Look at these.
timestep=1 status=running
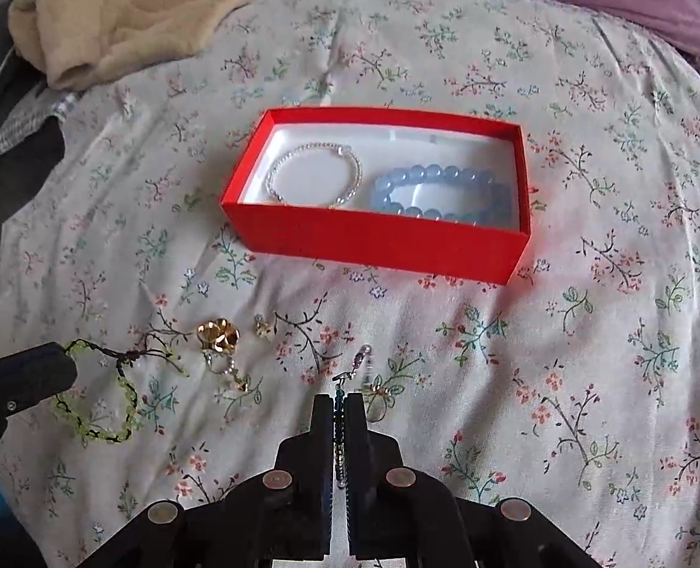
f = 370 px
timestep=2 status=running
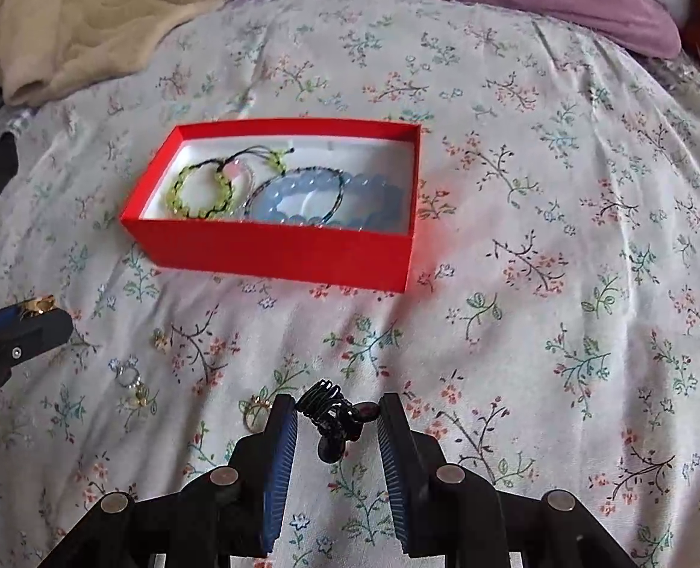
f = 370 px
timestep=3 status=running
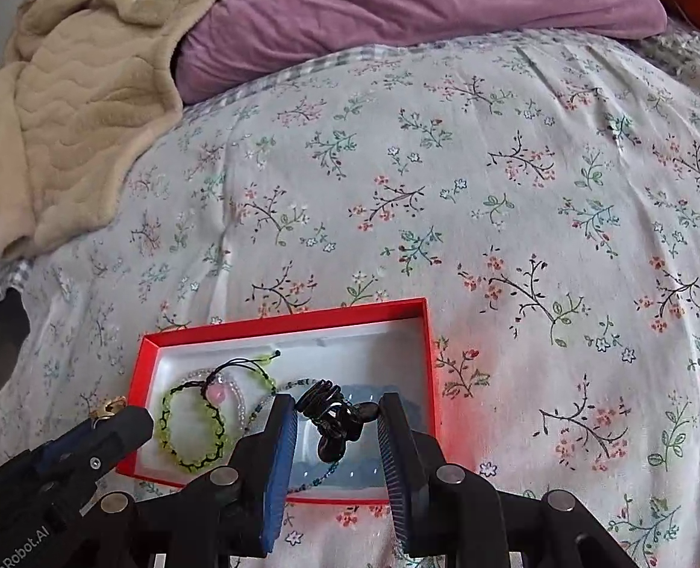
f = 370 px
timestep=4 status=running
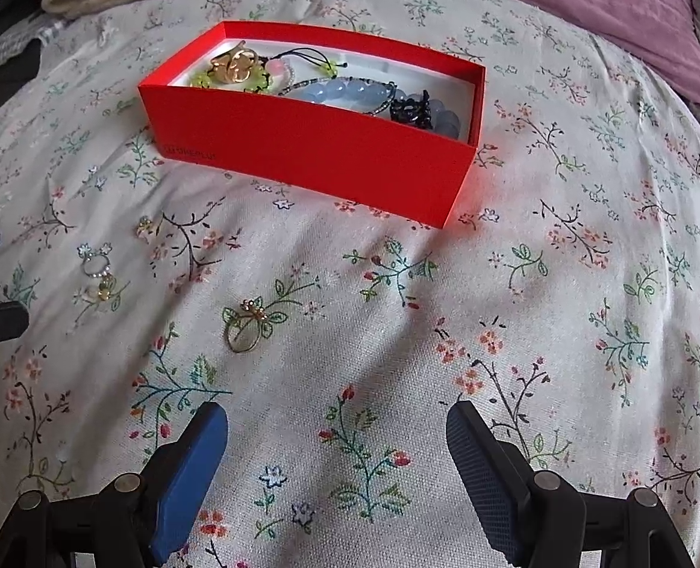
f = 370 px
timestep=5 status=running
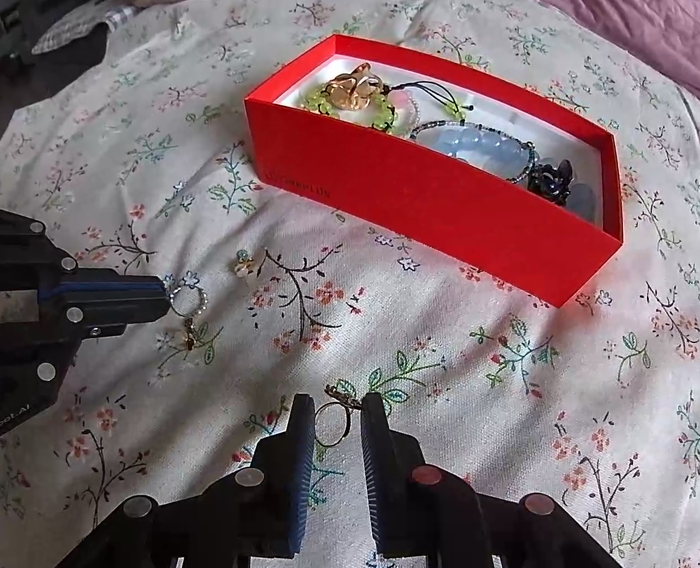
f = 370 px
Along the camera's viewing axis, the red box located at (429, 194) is 6.1 inches out.
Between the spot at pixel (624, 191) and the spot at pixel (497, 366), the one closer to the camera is the spot at pixel (497, 366).
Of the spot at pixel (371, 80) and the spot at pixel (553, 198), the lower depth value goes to the spot at pixel (553, 198).
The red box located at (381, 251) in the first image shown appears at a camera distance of 8.8 inches.
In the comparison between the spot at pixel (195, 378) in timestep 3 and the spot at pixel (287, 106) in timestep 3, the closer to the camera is the spot at pixel (195, 378) in timestep 3.
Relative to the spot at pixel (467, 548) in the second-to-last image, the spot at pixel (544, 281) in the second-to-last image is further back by 2.6 inches.
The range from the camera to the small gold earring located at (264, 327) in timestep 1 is 9.1 inches.
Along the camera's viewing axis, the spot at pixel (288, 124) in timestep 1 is 10.2 inches out.
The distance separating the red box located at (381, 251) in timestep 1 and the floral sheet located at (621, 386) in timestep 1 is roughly 6.8 inches.
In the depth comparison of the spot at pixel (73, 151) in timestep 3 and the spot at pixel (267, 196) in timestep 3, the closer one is the spot at pixel (267, 196) in timestep 3.
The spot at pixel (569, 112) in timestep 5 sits 6.6 inches from the camera.
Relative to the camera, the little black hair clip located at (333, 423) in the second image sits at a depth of 4.4 inches.
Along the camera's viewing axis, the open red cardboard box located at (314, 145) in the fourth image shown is 6.7 inches out.
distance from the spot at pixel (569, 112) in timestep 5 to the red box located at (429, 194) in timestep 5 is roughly 4.3 inches
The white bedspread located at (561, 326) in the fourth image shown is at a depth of 6.1 inches.
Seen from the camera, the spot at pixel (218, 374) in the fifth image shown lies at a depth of 5.6 inches.
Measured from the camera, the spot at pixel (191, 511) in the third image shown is 2.4 inches away.
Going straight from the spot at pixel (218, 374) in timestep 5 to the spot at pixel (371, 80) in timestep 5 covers 7.1 inches.
